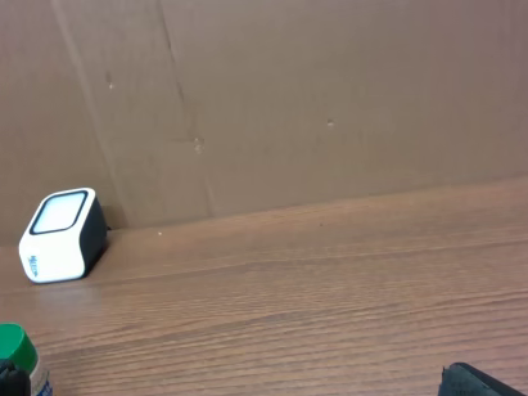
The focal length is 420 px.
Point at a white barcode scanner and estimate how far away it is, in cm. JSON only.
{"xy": [63, 242], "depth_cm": 54.3}
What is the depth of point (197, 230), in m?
0.62
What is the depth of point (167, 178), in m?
0.65
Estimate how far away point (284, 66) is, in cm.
54.9
